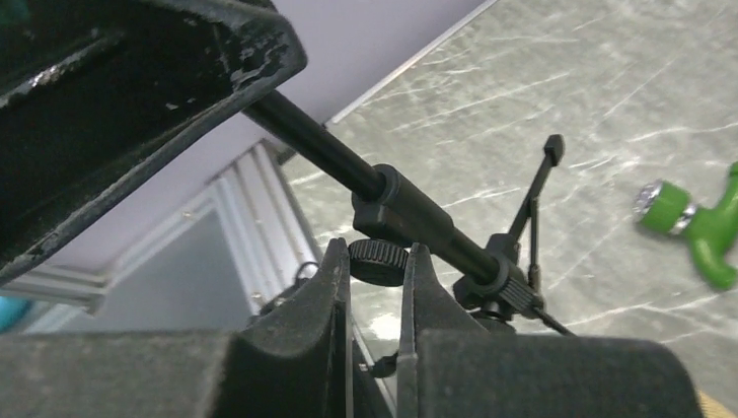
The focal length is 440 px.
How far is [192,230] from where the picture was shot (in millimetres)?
564

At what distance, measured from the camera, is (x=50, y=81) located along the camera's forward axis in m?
0.082

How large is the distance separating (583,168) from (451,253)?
27.5 cm

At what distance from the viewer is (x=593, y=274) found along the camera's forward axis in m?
0.352

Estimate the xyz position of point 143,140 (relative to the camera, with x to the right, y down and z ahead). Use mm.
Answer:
(-47, -14, 94)

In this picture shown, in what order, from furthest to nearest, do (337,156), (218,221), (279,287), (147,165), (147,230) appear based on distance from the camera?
(147,230) → (218,221) → (279,287) → (337,156) → (147,165)

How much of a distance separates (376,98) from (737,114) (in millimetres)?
348

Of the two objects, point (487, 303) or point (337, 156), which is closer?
point (337, 156)

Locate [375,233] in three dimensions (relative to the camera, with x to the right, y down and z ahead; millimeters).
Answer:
(2, 8, 144)

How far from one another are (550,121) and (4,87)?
41.3 centimetres

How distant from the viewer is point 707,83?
1.180 ft

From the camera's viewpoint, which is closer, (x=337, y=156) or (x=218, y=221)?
(x=337, y=156)

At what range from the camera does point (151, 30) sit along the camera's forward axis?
86mm

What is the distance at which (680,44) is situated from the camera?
38.0 centimetres

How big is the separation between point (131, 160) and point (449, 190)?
1.198ft

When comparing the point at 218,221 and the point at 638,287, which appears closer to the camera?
the point at 638,287

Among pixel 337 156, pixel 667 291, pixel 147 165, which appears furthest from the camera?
pixel 667 291

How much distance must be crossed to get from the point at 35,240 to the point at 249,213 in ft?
1.486

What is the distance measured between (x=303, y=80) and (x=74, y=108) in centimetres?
44.8

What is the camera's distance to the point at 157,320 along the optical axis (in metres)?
0.541

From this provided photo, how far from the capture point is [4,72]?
0.080 m

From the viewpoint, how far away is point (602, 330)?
337 mm

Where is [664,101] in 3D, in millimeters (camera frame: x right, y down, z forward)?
(265, -96, 370)
